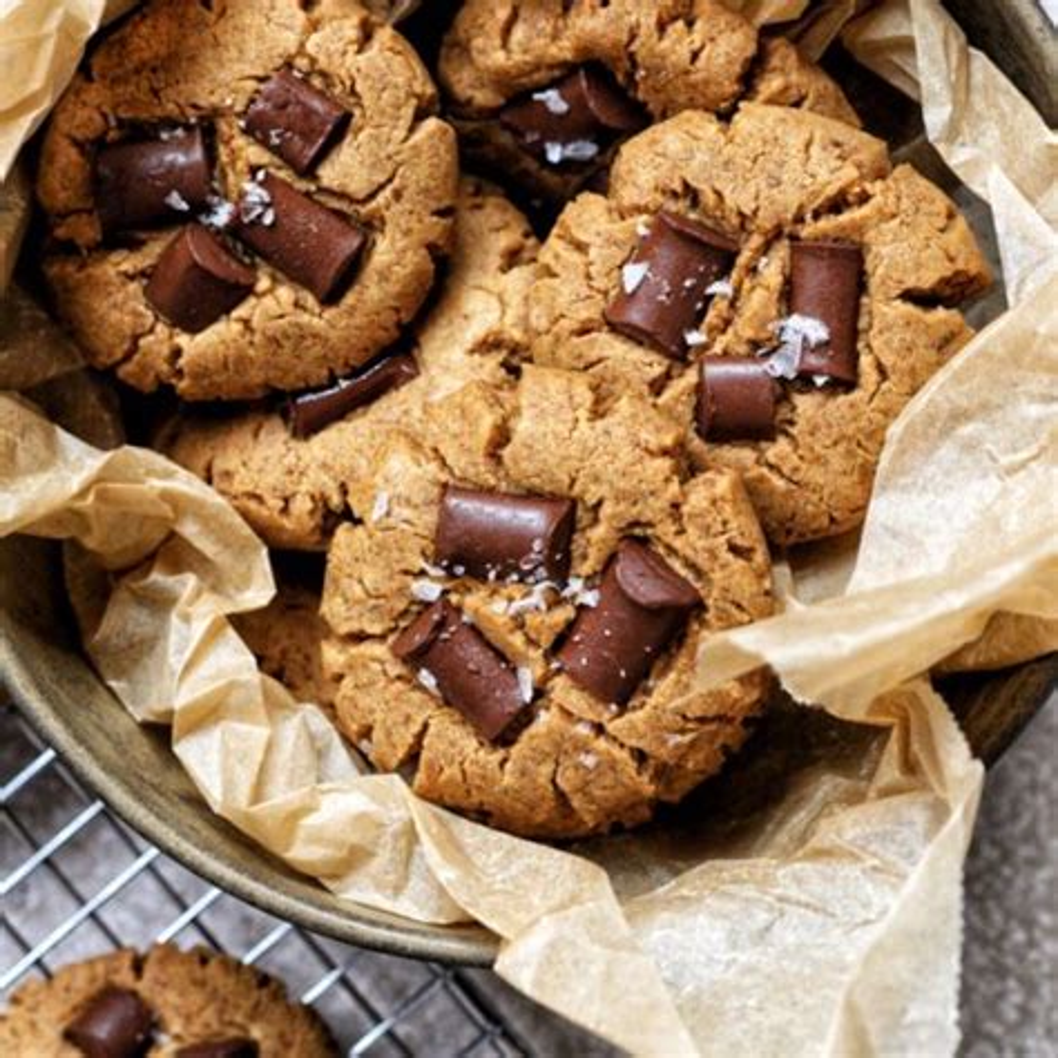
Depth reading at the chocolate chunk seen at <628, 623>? 49.7 centimeters
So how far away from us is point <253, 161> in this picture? 51.8 centimeters
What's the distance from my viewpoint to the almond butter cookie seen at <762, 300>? 50.6 centimeters
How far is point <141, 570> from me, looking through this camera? 53.3 centimeters
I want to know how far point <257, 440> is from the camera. 53.3 centimeters
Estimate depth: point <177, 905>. 59.9 centimeters
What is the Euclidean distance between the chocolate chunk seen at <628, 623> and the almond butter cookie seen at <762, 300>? 5.9 centimeters
